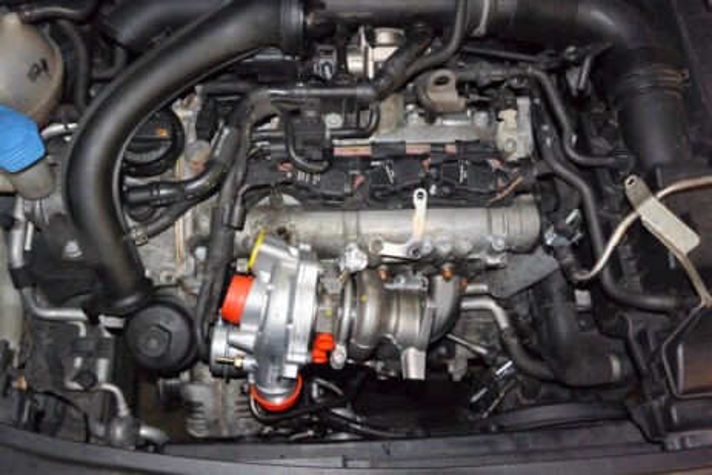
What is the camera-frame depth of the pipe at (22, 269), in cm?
68.1
